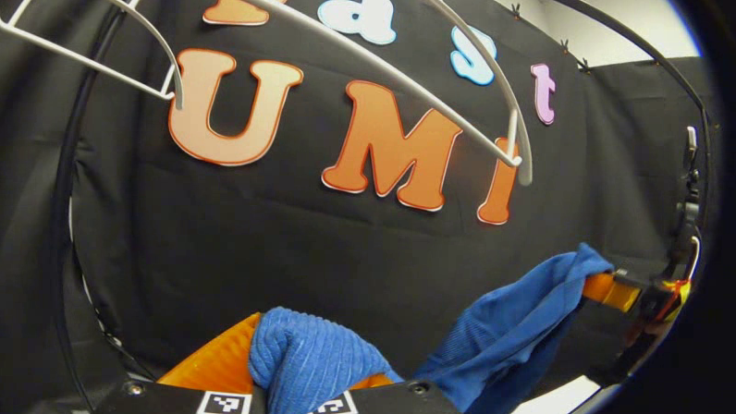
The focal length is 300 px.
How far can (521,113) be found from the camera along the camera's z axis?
35.58 inches

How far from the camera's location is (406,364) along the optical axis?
908 mm

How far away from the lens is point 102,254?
1.955 ft

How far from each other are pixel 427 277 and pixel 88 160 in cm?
103.3

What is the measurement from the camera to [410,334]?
2.897 feet

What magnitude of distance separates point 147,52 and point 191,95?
0.21 metres

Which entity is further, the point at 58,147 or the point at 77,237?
the point at 77,237

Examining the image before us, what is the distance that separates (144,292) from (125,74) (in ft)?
2.32

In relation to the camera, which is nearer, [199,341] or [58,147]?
[58,147]

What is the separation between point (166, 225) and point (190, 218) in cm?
7.2

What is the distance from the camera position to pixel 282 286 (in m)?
0.73

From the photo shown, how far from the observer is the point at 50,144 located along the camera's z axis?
14.52 inches

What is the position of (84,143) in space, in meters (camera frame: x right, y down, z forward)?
(-0.710, -0.167, 0.479)

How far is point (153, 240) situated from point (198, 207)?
17.8 cm

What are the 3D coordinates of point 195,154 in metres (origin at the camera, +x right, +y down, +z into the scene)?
(-0.396, -0.134, 0.591)

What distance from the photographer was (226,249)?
675 mm

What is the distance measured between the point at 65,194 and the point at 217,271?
1.774ft

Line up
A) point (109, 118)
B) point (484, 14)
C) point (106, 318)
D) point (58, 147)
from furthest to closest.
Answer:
point (484, 14) > point (106, 318) > point (109, 118) > point (58, 147)

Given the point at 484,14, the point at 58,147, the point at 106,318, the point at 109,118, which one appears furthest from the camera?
the point at 484,14

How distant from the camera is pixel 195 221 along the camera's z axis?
0.64 meters

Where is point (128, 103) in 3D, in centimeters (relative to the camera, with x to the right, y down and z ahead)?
(-58.7, -29.0, 51.9)

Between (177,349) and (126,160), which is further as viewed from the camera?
(177,349)

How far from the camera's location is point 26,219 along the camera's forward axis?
12.66 inches
